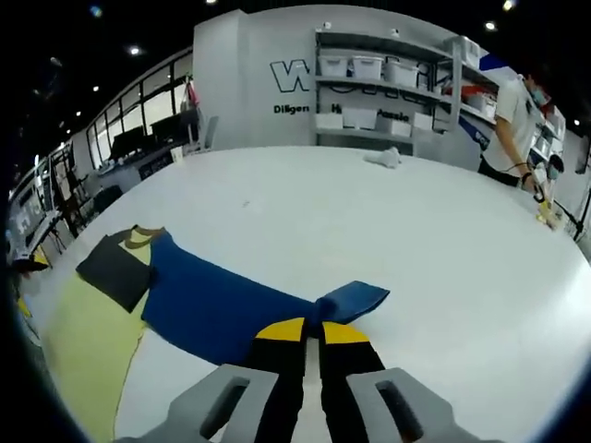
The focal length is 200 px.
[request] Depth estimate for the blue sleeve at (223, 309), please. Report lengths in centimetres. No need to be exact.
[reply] 21 centimetres.
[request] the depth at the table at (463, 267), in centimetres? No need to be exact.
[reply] 25 centimetres.
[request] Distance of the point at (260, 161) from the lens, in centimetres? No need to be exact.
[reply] 68 centimetres.
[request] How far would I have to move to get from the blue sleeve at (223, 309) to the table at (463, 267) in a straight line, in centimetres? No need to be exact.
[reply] 37 centimetres.
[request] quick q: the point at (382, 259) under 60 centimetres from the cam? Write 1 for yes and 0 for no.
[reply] 1
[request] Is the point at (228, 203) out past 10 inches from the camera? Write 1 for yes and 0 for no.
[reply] 1
